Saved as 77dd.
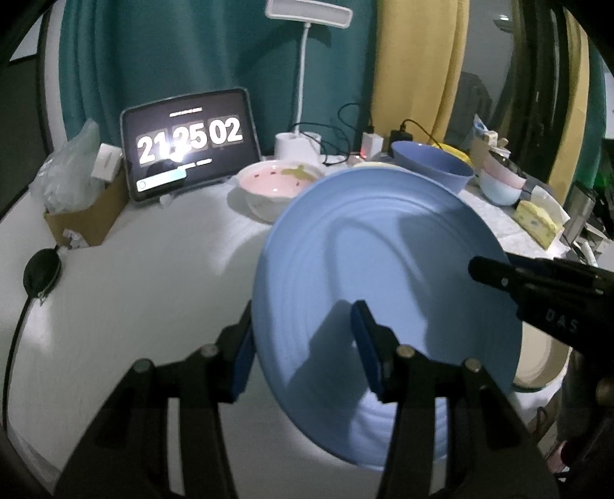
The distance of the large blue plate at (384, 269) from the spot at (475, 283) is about 0.08 meters.
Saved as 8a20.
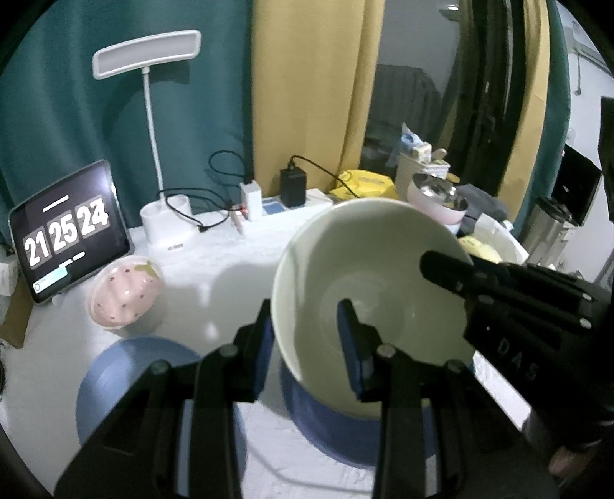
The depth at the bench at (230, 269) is 0.34 meters.
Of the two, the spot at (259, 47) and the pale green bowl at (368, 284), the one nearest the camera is the pale green bowl at (368, 284).
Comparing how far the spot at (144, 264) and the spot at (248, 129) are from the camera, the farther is the spot at (248, 129).
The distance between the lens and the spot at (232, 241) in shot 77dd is 0.28 meters.
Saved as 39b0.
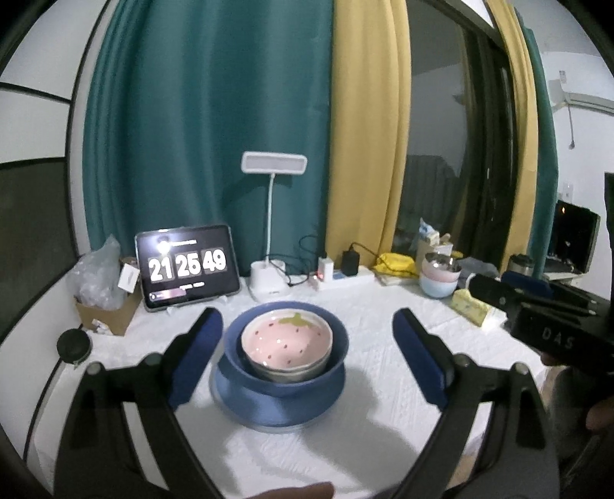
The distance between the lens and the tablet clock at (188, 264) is 0.51 meters.
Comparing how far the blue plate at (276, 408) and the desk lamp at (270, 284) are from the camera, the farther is the desk lamp.
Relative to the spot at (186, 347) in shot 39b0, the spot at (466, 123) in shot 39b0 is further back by 0.99 meters.
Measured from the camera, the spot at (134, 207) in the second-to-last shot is 0.37 meters away.
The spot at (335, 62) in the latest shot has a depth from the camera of 0.49 meters.
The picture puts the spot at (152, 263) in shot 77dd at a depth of 0.24 meters.
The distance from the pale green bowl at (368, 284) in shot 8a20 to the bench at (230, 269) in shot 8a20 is 0.23 meters.
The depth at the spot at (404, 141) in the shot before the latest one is 0.46 meters.
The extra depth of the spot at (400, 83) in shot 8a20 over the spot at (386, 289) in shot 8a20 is 0.64 meters.
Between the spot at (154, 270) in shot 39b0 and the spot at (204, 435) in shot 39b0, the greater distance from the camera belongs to the spot at (154, 270) in shot 39b0.
